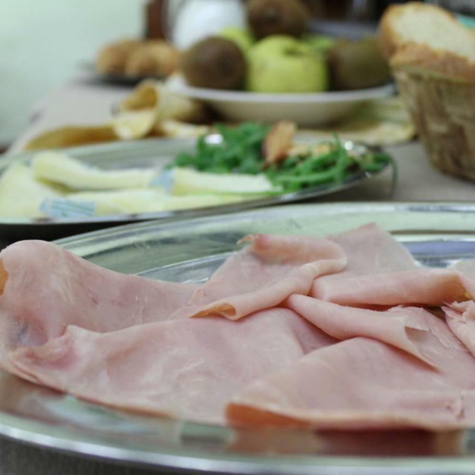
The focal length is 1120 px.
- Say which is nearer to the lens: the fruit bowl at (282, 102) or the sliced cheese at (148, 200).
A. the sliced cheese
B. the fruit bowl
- A
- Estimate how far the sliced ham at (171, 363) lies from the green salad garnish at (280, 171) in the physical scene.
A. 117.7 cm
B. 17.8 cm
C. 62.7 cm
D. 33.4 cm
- D
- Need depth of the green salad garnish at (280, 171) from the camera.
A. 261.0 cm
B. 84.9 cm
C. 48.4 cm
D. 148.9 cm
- B
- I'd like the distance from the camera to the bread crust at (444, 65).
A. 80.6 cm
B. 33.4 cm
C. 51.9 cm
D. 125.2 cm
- A
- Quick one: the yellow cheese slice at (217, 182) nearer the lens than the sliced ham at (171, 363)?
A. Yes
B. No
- B
